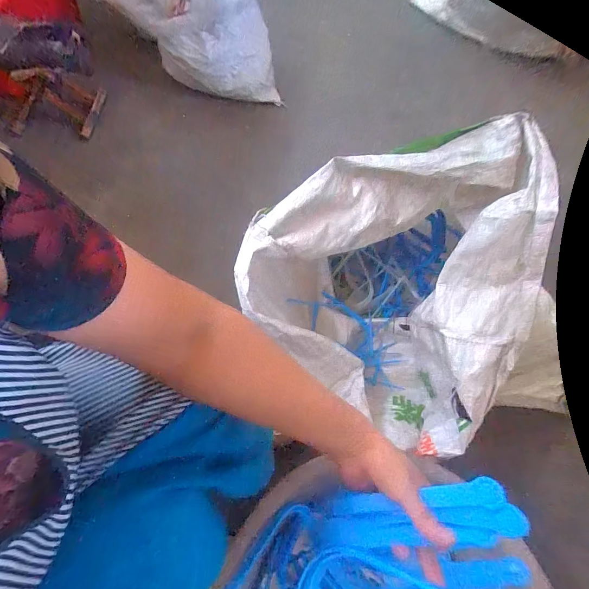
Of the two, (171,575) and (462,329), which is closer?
(171,575)

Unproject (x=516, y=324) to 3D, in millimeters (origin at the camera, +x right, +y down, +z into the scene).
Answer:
(393, 52, 569)

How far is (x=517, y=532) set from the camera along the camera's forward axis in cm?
30.4

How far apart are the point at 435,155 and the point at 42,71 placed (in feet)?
4.506

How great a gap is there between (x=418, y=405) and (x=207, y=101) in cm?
147.0

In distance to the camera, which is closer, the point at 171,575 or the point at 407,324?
the point at 171,575

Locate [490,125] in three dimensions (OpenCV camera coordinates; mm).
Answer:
(364, -315, 596)

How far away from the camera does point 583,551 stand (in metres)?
0.646

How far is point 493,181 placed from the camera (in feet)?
1.871

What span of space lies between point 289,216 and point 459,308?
375 millimetres

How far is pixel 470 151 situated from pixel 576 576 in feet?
2.728

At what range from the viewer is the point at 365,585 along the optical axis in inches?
23.88

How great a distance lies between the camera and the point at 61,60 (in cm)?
117.4

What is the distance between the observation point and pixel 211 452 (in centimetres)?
34.6

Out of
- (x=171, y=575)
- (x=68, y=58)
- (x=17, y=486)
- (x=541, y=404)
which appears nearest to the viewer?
(x=17, y=486)

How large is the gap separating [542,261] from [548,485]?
21.05 inches

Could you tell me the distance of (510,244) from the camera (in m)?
0.542

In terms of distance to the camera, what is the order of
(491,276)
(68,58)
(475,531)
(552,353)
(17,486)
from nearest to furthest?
1. (17,486)
2. (475,531)
3. (491,276)
4. (552,353)
5. (68,58)

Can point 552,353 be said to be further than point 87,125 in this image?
No

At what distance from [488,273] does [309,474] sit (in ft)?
1.616

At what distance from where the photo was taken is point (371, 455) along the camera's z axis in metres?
0.333

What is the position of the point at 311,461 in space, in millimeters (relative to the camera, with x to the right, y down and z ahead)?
(31, 310, 595)

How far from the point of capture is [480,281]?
23.52 inches
